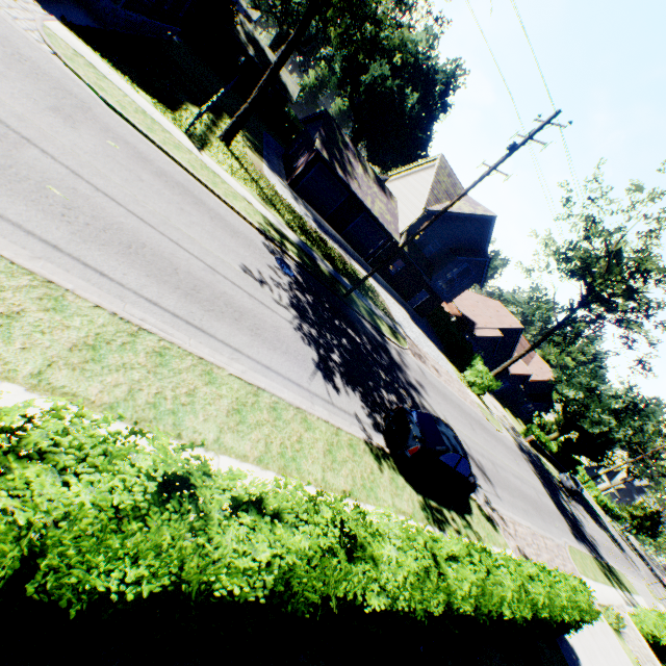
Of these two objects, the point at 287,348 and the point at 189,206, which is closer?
the point at 287,348

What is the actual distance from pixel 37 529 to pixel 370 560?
145 inches

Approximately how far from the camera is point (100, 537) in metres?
2.46

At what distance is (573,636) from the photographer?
12695 millimetres

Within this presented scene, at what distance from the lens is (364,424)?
34.8 ft

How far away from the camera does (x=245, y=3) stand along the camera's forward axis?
77438 millimetres

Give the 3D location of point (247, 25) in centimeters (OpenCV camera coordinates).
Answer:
(-1178, -4219, 4569)

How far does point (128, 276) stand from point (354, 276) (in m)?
17.8

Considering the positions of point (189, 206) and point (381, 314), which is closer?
point (189, 206)

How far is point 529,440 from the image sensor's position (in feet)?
126

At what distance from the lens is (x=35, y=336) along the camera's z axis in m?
4.55

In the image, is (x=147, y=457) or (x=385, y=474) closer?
(x=147, y=457)

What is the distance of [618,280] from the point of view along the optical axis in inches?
976

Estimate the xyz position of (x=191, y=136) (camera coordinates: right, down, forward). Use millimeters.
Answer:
(-6563, -9130, 15500)

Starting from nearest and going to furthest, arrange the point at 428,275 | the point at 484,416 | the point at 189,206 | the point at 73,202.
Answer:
the point at 73,202, the point at 189,206, the point at 484,416, the point at 428,275

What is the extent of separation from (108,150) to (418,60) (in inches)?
2565

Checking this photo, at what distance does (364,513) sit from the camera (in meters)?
4.64

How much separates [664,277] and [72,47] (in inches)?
1291

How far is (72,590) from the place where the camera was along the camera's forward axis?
2.28m

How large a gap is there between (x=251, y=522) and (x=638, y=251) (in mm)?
29375

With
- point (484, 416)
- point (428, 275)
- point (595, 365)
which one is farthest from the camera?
point (595, 365)

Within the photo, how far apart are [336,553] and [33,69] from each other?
1348 cm

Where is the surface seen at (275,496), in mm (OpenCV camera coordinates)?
(-673, 1910, 3881)
